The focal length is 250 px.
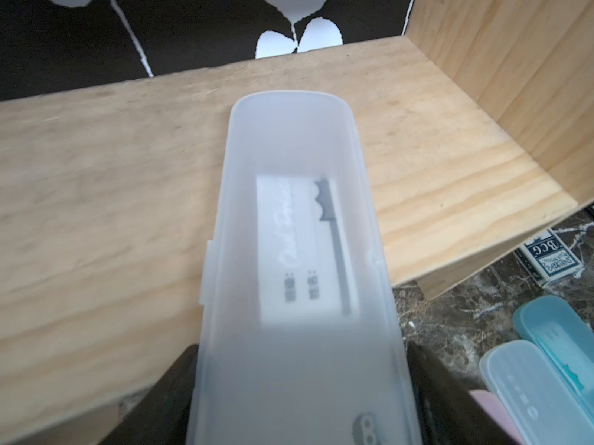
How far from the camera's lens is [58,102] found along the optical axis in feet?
0.606

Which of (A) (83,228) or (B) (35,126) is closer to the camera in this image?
(A) (83,228)

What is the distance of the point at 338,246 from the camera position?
11.6 centimetres

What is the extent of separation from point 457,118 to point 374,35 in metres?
0.281

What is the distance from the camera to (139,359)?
106 mm

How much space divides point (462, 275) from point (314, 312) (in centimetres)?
21.9

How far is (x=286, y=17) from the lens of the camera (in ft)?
1.064

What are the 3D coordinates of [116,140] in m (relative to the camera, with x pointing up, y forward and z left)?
(0.049, 0.167, 0.115)

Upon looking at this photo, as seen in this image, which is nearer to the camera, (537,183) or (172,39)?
(537,183)

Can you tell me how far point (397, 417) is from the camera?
0.262 feet

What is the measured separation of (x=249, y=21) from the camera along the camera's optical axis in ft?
1.039

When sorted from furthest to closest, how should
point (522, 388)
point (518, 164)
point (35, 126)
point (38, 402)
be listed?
1. point (522, 388)
2. point (35, 126)
3. point (518, 164)
4. point (38, 402)

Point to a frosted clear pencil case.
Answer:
(295, 269)

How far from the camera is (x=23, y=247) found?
13.1 centimetres

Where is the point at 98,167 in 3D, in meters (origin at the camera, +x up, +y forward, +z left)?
(0.031, 0.156, 0.117)

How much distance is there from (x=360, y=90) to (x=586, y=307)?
0.407 meters

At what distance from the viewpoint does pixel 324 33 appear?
13.81 inches

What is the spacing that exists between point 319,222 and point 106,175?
5.02 inches
